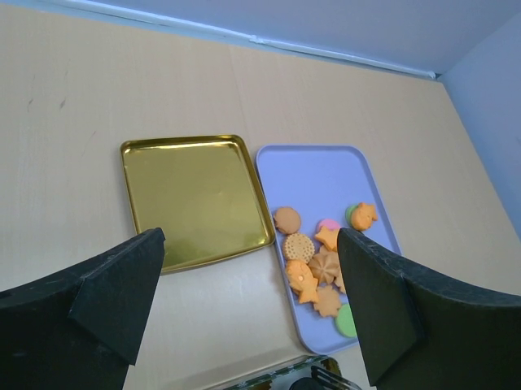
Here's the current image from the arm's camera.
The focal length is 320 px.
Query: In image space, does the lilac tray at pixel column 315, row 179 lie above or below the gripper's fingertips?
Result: The lilac tray at pixel column 315, row 179 appears above the gripper's fingertips in the shot.
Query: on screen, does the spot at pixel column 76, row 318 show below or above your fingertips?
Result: The spot at pixel column 76, row 318 appears below the fingertips in the picture.
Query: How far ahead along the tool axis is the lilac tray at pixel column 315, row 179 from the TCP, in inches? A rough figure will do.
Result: 11 inches.
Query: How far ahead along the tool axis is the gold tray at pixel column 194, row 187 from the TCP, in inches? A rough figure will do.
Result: 8 inches.
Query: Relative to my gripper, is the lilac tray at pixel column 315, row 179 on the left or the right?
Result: Right, that's it.
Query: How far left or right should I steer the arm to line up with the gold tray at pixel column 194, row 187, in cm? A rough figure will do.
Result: Maybe 9 centimetres to the left.
